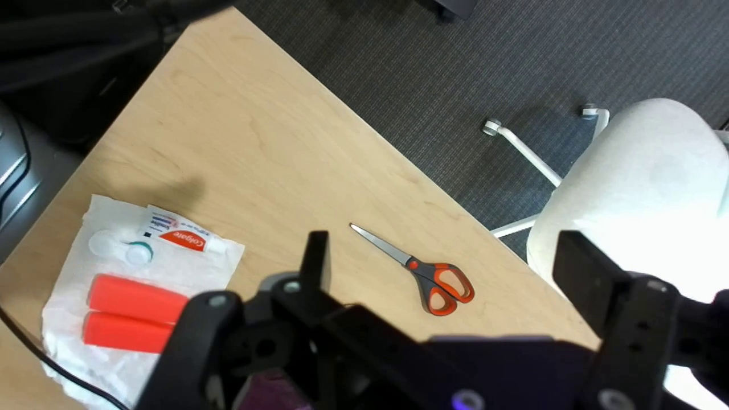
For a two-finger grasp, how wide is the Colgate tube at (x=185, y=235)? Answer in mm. Probably around 32 mm.
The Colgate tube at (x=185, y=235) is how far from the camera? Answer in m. Close to 0.489 m.
